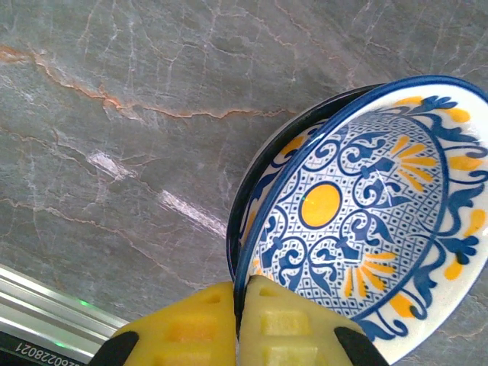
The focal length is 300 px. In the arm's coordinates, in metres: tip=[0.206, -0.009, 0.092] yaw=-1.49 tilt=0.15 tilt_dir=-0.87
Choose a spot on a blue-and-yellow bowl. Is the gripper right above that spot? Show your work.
Blue-and-yellow bowl: at (367, 221)
Spot straight below the gripper: (227, 192)
Error right in the picture: about 0.066 m
Error up in the picture: about -0.005 m
Picture right, in the arm's axes = (cos(yaw), sin(yaw)) = (cos(-1.49), sin(-1.49)) = (0.081, -0.997)
Picture up, in the arm's axes = (-sin(yaw), cos(yaw)) = (0.997, 0.081)
Move = error right * picture right + error up * picture up = 0.066 * (0.081, -0.997) + (-0.005) * (0.997, 0.081) = (0.000, -0.066) m
Goal = tip + move = (0.206, -0.009) + (0.000, -0.066) = (0.206, -0.075) m
Length of the move = sqrt(0.000^2 + (-0.066)^2) = 0.066 m
Lined up (within 0.02 m)? 0.066 >= 0.02, so no
